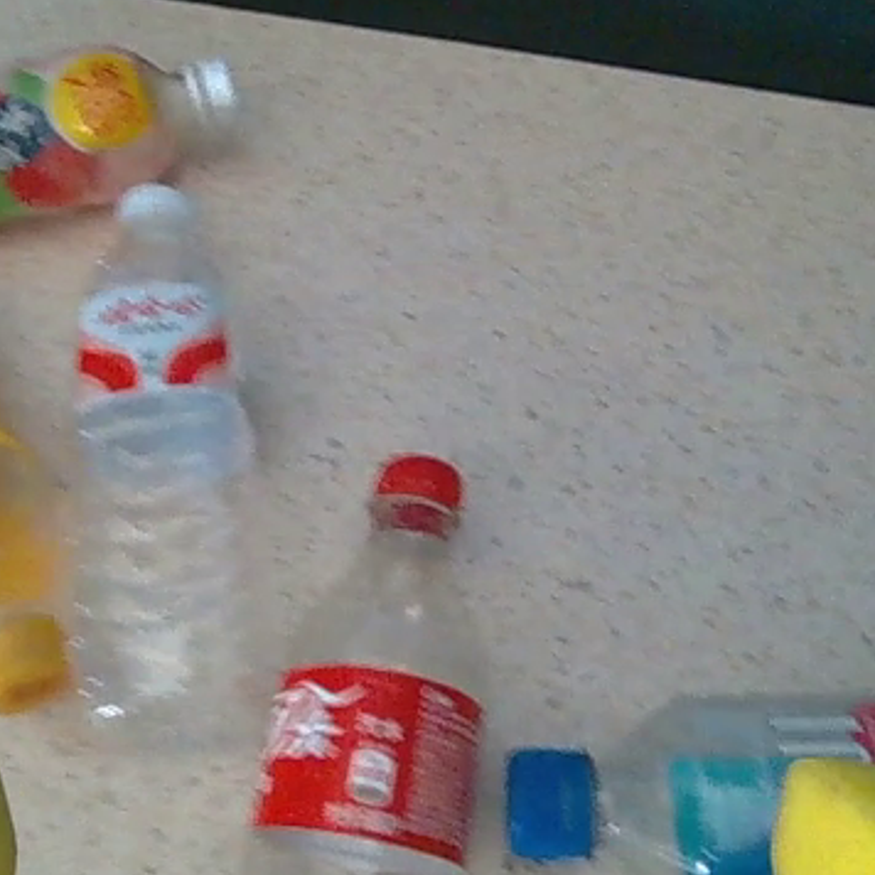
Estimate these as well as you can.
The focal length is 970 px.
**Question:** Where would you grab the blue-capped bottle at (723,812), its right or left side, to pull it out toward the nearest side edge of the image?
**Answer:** right

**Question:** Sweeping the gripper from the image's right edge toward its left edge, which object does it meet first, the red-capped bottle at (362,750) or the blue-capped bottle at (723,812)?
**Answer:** the blue-capped bottle

